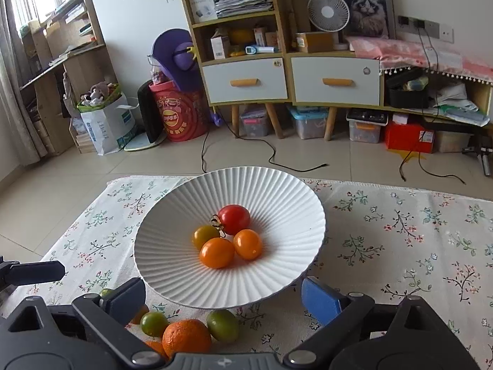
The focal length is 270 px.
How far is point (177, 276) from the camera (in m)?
0.257
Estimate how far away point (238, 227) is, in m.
0.294
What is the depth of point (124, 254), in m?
0.335
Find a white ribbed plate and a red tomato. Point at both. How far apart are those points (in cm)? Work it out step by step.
White ribbed plate: at (162, 219), depth ≈ 31.9 cm
Red tomato: at (235, 219), depth ≈ 29.4 cm
Gap in the image plane ≈ 8.8 cm
Depth gap = 31.9 − 29.4 = 2.5 cm
Straight-line distance = √(gap in the image plane² + depth gap²) = √(8.8² + 2.5²) = 9.1 cm
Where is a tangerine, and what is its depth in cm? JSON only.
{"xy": [186, 338], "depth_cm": 19.4}
